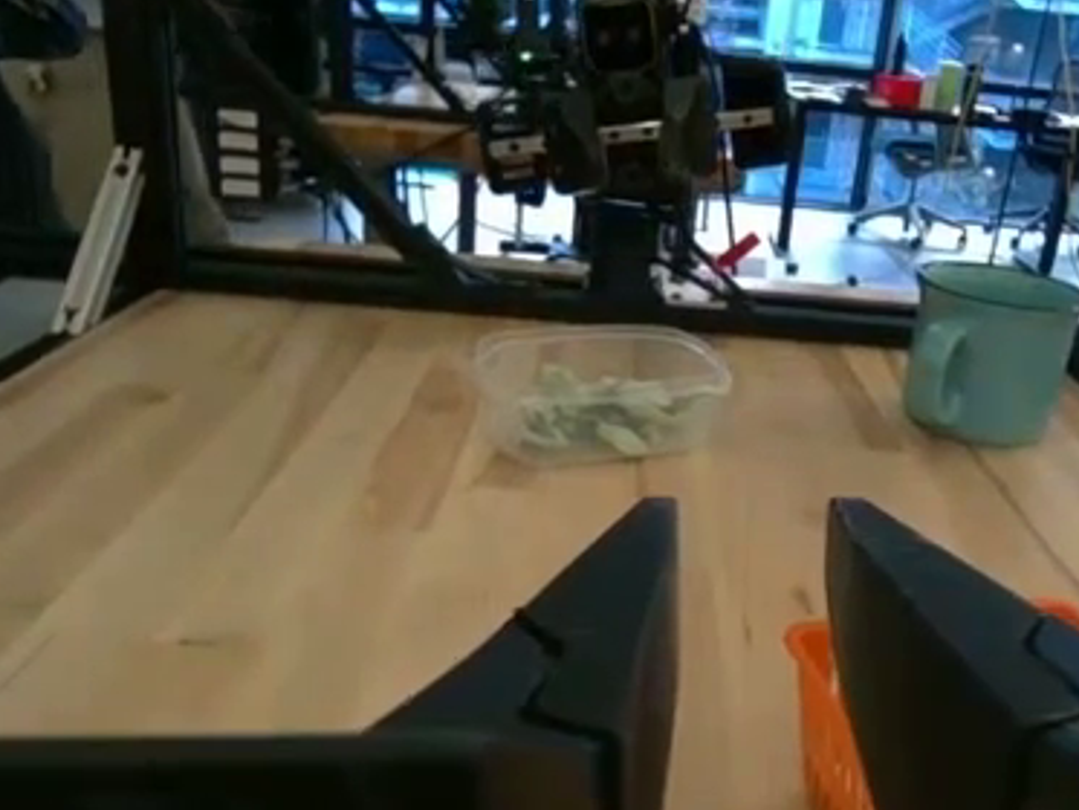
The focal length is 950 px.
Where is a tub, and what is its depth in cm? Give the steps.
Position in the image: (603, 406)
Edges: (485, 400), (731, 391)
Apparent span = sqrt((731 - 485)**2 + (400 - 391)**2) = 246 px
Physical span ~ 13.8 cm
Distance from the camera = focal length * physical span / apparent span = 950 * 13.8 / 246 = 53.3 cm
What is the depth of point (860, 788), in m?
0.263
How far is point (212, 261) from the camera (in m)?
0.739
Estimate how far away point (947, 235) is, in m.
4.346
